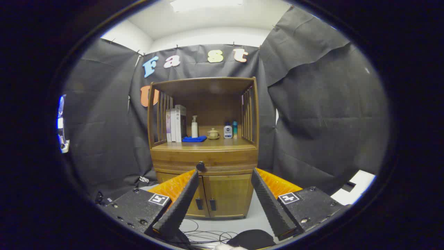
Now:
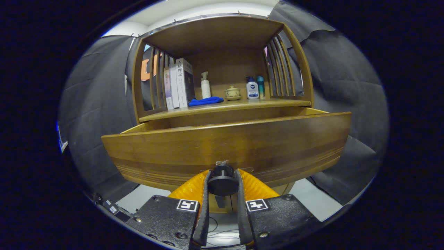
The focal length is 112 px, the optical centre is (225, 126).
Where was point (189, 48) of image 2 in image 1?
[185, 94]
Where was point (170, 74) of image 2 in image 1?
[170, 116]
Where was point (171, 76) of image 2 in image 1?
[171, 118]
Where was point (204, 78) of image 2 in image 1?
[194, 120]
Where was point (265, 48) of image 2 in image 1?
[242, 95]
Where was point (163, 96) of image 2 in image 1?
[164, 131]
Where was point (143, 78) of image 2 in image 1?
[144, 104]
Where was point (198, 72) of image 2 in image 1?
[190, 114]
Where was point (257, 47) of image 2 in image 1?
[237, 93]
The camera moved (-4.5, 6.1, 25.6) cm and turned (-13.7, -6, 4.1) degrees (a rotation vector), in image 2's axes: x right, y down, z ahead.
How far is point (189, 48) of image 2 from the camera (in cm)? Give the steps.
Match in image 1: (185, 94)
Lens distortion: too large to triangulate
Depth: about 42.8 cm
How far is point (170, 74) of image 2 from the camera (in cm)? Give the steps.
Match in image 1: (170, 116)
Lens distortion: too large to triangulate
Depth: about 41.7 cm
